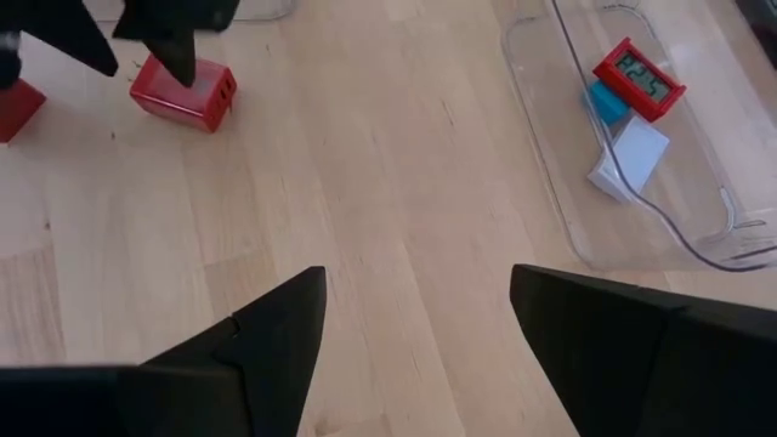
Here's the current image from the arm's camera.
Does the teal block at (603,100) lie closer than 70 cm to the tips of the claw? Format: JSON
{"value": true}
